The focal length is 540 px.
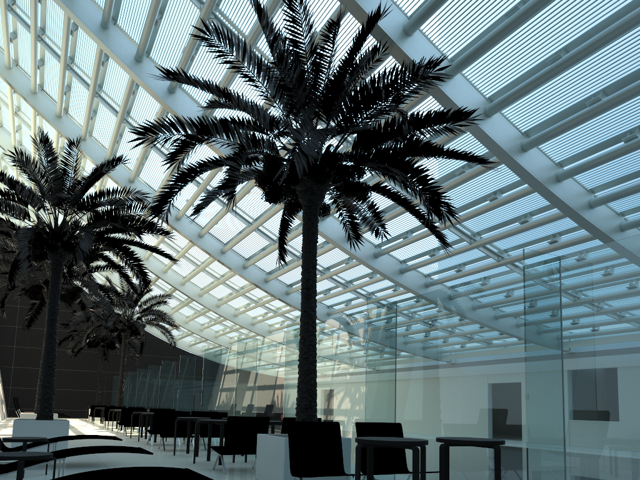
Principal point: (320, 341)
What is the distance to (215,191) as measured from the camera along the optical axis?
9303 mm

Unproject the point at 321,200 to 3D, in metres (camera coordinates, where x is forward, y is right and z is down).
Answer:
(8.22, 0.02, -2.12)

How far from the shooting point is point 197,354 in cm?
3741

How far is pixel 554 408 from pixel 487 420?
1.05 metres

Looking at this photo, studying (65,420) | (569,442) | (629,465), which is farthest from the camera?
(65,420)

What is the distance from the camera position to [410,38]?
8.68 meters

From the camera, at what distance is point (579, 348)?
527cm

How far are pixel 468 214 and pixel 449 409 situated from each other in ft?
21.4

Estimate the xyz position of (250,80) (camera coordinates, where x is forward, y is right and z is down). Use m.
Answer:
(7.41, -0.95, -3.55)

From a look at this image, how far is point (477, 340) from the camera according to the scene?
652cm

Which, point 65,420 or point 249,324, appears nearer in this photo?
point 65,420

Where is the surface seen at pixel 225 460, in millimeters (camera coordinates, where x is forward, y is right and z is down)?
(10447, -1803, 2280)

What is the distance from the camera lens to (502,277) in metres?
6.24

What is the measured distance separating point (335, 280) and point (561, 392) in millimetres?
13374

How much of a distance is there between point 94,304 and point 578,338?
23127mm

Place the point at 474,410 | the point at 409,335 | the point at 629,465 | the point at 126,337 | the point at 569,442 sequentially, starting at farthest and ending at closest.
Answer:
the point at 126,337 → the point at 409,335 → the point at 474,410 → the point at 569,442 → the point at 629,465

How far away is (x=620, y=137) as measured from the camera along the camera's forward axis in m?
9.12

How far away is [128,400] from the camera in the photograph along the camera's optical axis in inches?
1092

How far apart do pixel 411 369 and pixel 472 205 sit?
6.19 m

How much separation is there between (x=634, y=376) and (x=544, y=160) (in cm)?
640

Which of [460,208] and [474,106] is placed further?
[460,208]

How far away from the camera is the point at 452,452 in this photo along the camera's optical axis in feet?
22.1

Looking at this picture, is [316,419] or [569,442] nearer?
[569,442]
